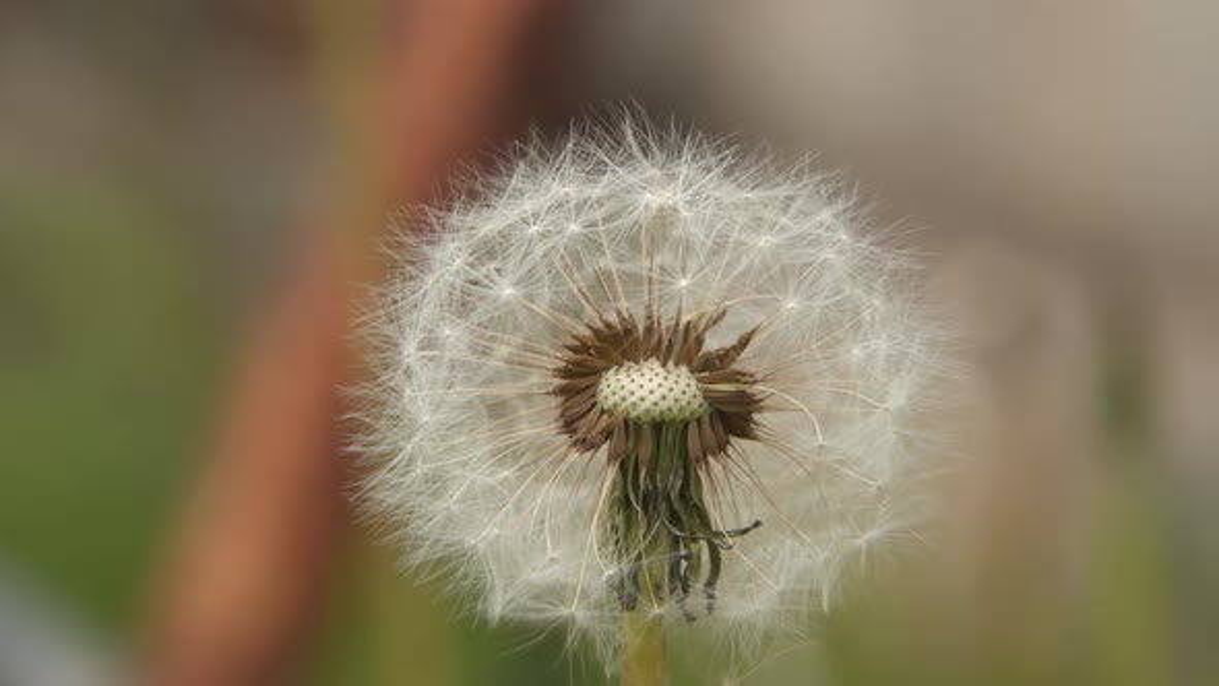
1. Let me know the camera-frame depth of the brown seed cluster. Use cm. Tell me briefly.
Somewhere near 15.1 cm.
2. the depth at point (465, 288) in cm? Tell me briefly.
It's about 16.7 cm away.
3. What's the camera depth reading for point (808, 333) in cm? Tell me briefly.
It's about 16.8 cm away.
